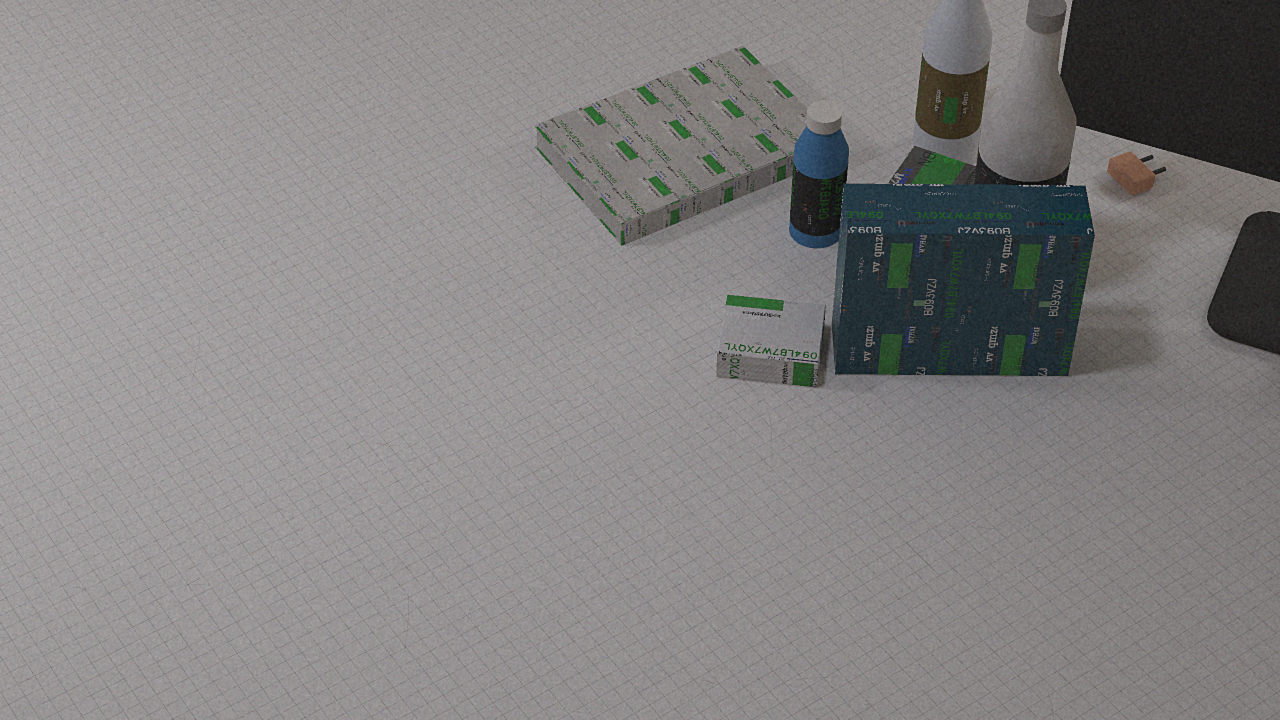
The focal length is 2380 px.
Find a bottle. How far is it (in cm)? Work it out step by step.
Position in the image: (819, 177)
Opposite edges: (793, 172), (846, 176)
Size in the image = sqrt((846 - 793)^2 + (176 - 172)^2) = 53 px
Real size ≈ 4.6 cm
Depth = focal length * real size / size in the image = 2380 * 4.6 / 53 = 206.6 cm
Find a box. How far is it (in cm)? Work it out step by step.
Position in the image: (771, 340)
Opposite edges: (720, 335), (821, 346)
Size in the image = sqrt((821 - 720)^2 + (346 - 335)^2) = 102 px
Real size ≈ 8.5 cm
Depth = focal length * real size / size in the image = 2380 * 8.5 / 102 = 198.3 cm
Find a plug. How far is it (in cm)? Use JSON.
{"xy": [1133, 172], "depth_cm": 216.1}
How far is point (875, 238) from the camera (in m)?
1.89
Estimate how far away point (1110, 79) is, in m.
2.01
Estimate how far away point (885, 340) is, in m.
1.98
